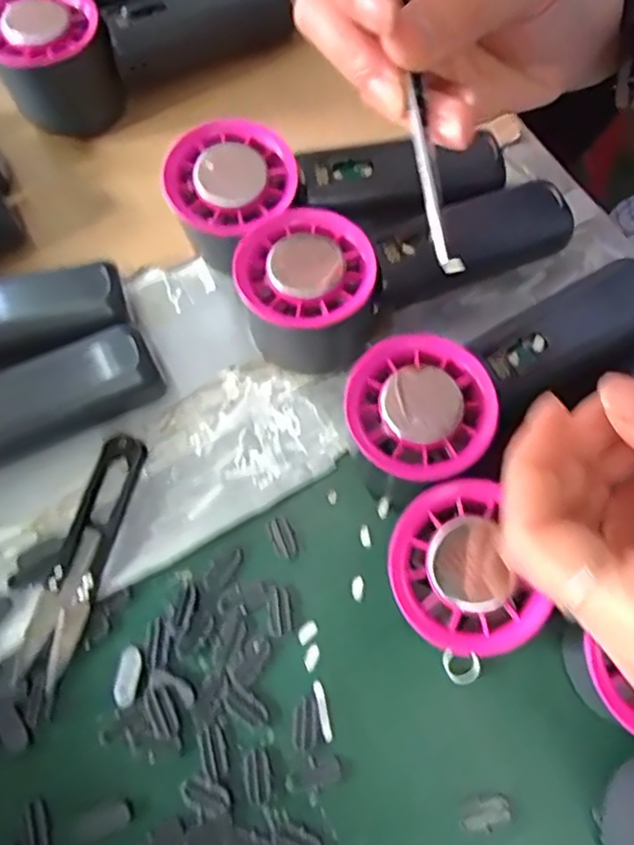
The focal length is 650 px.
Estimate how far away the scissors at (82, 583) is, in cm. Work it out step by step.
Opposite edges: (141, 440), (41, 693)
True span across the line of sight ≈ 11.4 cm
Span in pixels = √((141 - 41)² + (693 - 440)²) = 272 px
Distance = focal length · true span / span in pixels = 650 · 11.4 / 272 = 27.2 cm
